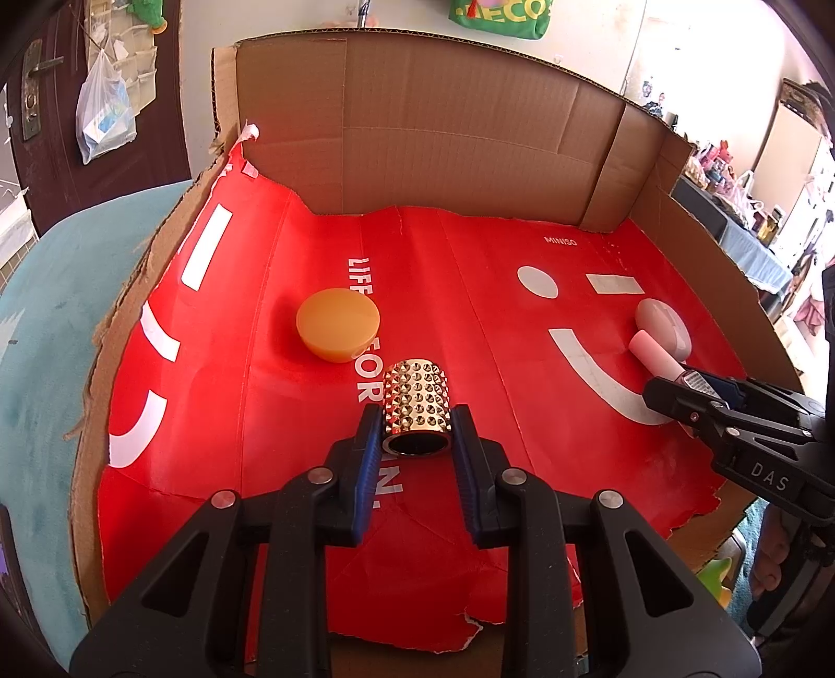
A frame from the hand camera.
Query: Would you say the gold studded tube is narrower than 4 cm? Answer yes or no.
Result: yes
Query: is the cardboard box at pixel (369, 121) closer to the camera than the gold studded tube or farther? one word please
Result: farther
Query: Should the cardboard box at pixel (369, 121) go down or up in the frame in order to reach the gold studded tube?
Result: down
